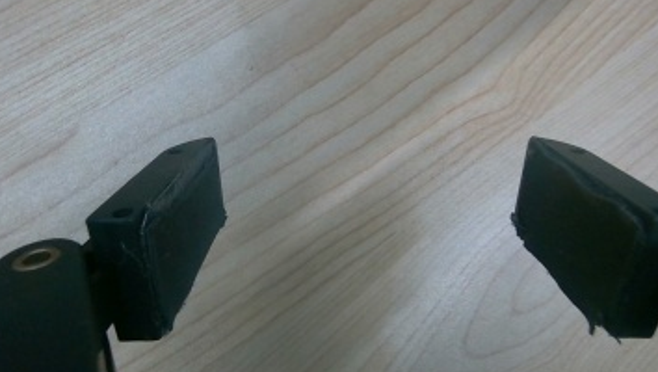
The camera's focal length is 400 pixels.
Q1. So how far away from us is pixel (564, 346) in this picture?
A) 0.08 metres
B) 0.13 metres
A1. B

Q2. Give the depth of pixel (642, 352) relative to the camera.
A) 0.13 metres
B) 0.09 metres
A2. A

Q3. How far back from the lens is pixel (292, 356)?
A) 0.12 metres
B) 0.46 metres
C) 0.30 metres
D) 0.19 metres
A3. A

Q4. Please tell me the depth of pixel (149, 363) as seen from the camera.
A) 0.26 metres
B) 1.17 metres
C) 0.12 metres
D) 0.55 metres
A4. C

